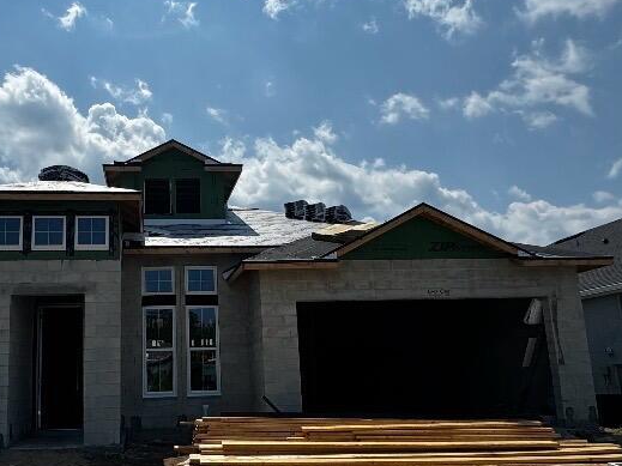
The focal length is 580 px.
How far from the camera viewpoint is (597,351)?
22.0 meters

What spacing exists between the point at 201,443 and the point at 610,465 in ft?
19.9

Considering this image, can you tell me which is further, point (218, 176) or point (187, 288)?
point (218, 176)

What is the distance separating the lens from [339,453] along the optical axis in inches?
377

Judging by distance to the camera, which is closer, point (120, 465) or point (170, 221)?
point (120, 465)

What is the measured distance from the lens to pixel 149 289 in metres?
14.5

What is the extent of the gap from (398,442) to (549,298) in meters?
7.36

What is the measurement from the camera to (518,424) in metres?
11.8

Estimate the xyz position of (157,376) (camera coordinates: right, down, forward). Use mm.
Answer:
(-3999, 3704, 14111)

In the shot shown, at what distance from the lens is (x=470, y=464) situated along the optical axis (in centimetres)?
941

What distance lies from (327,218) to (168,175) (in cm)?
703

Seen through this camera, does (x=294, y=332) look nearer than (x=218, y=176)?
Yes

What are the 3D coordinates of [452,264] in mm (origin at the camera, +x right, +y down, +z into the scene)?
(3246, 825, 15340)

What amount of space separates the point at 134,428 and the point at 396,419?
6.20 meters

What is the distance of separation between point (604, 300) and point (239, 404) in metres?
13.9

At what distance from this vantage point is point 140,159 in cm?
1820

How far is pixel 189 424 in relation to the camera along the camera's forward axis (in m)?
13.1

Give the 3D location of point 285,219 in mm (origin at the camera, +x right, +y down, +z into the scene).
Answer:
(-1130, -422, 20945)

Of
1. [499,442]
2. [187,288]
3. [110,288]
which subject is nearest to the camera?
[499,442]

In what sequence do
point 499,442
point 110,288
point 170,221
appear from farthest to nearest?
point 170,221
point 110,288
point 499,442

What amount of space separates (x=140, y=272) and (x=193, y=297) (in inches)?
60.6

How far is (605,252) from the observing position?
999 inches

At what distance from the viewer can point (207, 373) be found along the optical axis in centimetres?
1449
